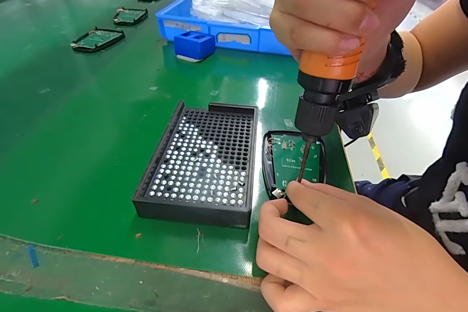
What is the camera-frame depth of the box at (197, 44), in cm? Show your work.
Edge pixels: (173, 46), (215, 46)
True span parallel to the image plane ≈ 7.0 cm
Span in pixels = 215 - 173 = 42 px
Focal length ≈ 250 px
Distance from the camera = focal length × true span / span in pixels = 250 × 7.0 / 42 = 41.7 cm
